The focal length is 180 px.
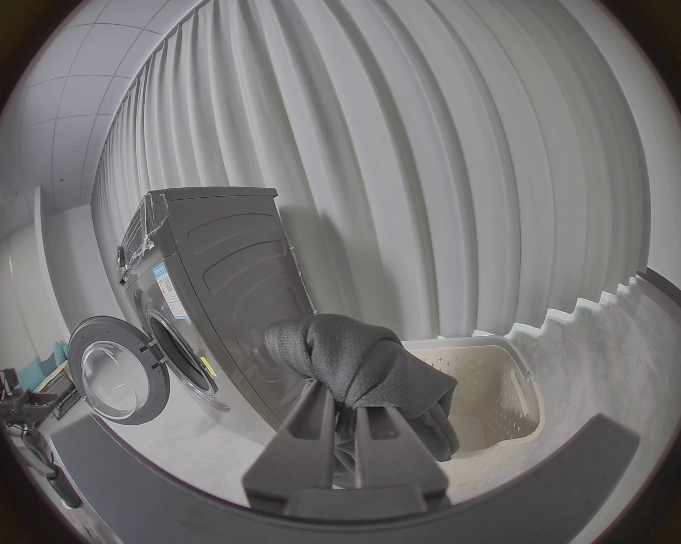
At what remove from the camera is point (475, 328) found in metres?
0.717

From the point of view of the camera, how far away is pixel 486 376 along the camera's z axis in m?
0.362

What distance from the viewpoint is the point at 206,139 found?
71.5cm

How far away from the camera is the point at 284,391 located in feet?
1.477

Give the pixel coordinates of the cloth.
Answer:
(357, 361)

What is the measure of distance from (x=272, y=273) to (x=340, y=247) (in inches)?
12.32

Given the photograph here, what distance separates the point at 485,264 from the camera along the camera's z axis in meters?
0.610

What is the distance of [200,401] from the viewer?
0.536m

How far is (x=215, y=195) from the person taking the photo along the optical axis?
0.361 metres

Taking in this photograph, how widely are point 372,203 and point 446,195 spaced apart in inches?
11.06

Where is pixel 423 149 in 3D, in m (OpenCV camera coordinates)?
(0.287, -0.427, 0.541)

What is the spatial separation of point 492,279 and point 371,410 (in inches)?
32.19

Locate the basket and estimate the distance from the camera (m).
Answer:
[496,381], 0.339 m

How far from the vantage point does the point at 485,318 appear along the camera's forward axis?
67.7cm

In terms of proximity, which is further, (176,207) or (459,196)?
(459,196)

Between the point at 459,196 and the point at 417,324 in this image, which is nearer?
the point at 459,196

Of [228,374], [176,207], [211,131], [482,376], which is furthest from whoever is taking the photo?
[211,131]

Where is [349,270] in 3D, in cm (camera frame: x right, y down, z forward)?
(3.3, -0.4, 74.9)

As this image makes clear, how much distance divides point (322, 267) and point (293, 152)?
0.526m
